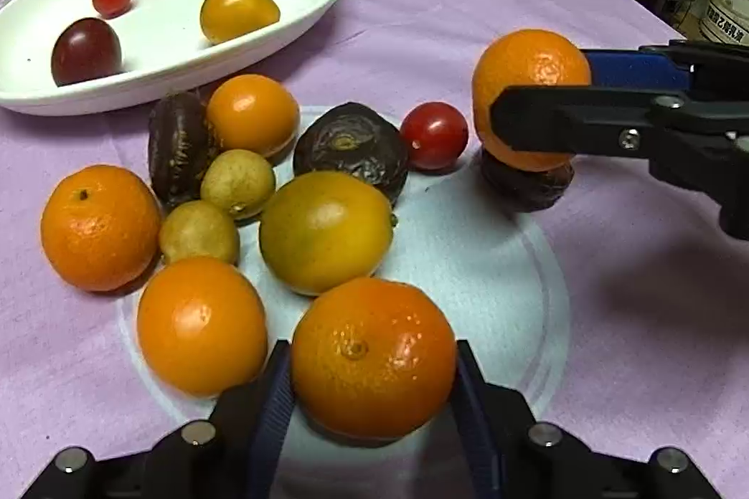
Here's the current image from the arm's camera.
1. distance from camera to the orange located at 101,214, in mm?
The depth is 117 mm.
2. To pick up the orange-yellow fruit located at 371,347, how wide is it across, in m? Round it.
My estimate is 0.04 m.
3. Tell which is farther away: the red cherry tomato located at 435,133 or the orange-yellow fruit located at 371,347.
Probably the red cherry tomato.
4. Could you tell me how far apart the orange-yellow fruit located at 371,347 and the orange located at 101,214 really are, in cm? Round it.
Roughly 9 cm.
